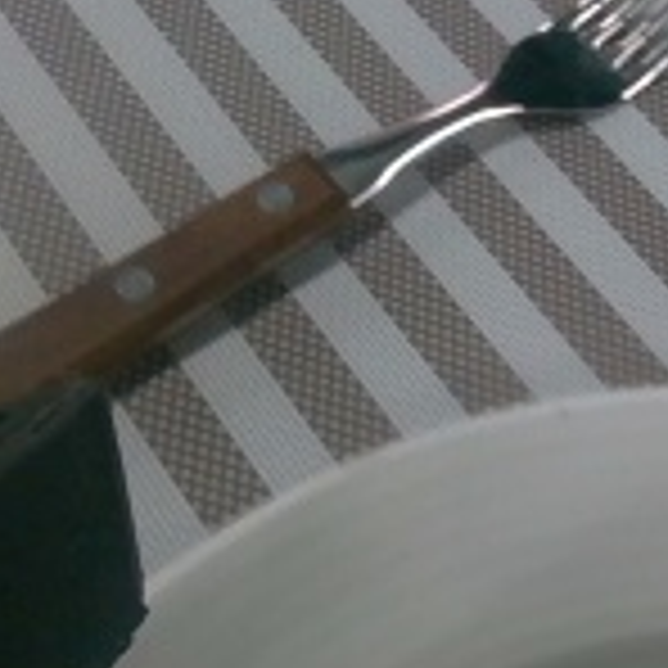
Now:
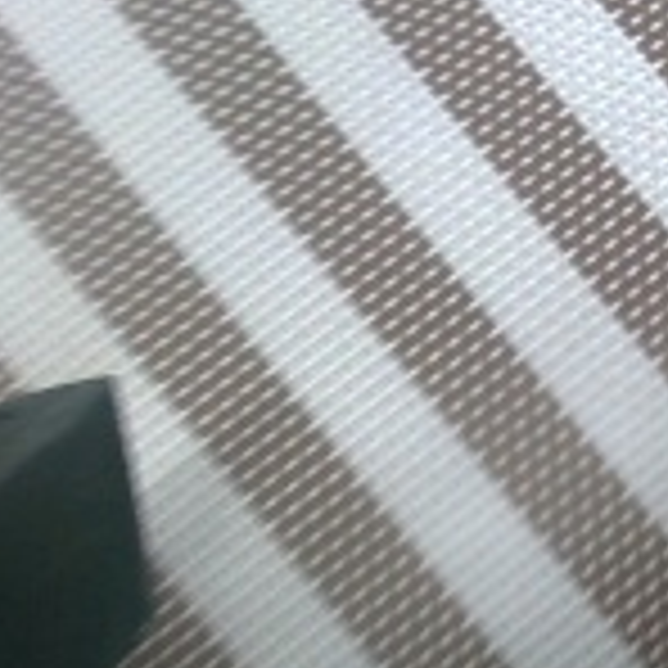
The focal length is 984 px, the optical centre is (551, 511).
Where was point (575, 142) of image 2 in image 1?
[283, 110]
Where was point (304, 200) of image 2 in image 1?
[109, 130]
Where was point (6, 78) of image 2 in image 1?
out of view
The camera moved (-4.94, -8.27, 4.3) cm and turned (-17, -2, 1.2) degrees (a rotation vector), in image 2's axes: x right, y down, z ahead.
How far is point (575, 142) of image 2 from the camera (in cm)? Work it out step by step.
Same point in image 1: (283, 110)
Lens distortion: small
Corrected for the turn = (283, 110) rotated by (17, 2, -1.2) degrees = (259, -277)
Shift in y = -277 - 142 = -419 px
Pixels from centre = -277 - 511 = -788 px
Depth = (focal length * move down - pixels from centre * move ahead) / shift = (984 * (-8.27) - (-788) * 4.3) / (-419) = (-8137.68 - (-3388.4)) / (-419) = -4749.28 / (-419) = 11.3 cm
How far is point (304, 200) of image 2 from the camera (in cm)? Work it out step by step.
Same point in image 1: (109, 130)
Lens distortion: small
Corrected for the turn = (109, 130) rotated by (17, 2, -1.2) degrees = (62, -240)
Shift in y = -240 - 200 = -440 px
Pixels from centre = -240 - 511 = -751 px
Depth = (focal length * move down - pixels from centre * move ahead) / shift = (984 * (-8.27) - (-751) * 4.3) / (-440) = (-8137.68 - (-3229.3)) / (-440) = -4908.38 / (-440) = 11.2 cm
